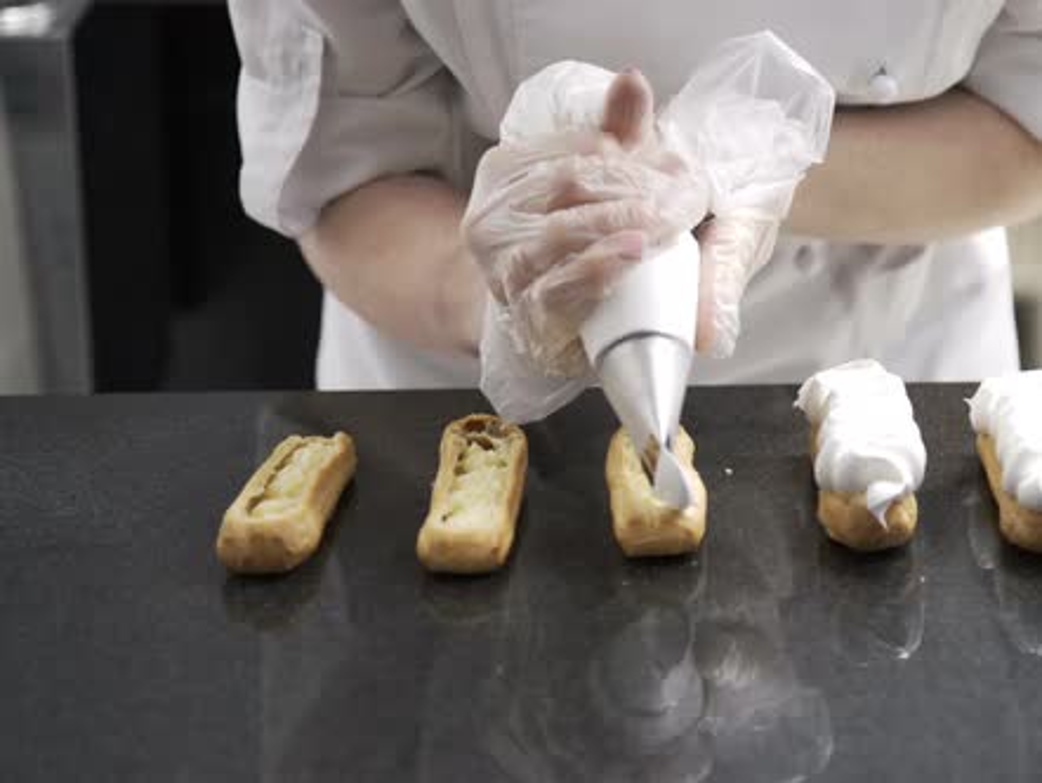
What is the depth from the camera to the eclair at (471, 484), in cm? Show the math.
Edge pixels: (495, 415), (457, 573)
True size across the view: about 8.7 cm
Size in the image = sqrt((495 - 457)^2 + (573 - 415)^2) = 163 px
Focal length: about 1800 px
Distance from the camera = focal length * true size / size in the image = 1800 * 8.7 / 163 = 96.1 cm
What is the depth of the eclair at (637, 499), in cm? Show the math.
Edge pixels: (681, 428), (681, 554)
True size across the view: about 6.5 cm
Size in the image = 554 - 428 = 126 px
Distance from the camera = focal length * true size / size in the image = 1800 * 6.5 / 126 = 92.9 cm
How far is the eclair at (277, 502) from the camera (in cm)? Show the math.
Edge pixels: (318, 435), (248, 574)
True size across the view: about 8.2 cm
Size in the image = sqrt((318 - 248)^2 + (574 - 435)^2) = 156 px
Distance from the camera = focal length * true size / size in the image = 1800 * 8.2 / 156 = 94.6 cm
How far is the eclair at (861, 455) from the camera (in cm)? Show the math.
Edge pixels: (846, 363), (884, 550)
True size across the view: about 9.9 cm
Size in the image = sqrt((884 - 846)^2 + (550 - 363)^2) = 191 px
Distance from the camera = focal length * true size / size in the image = 1800 * 9.9 / 191 = 93.3 cm
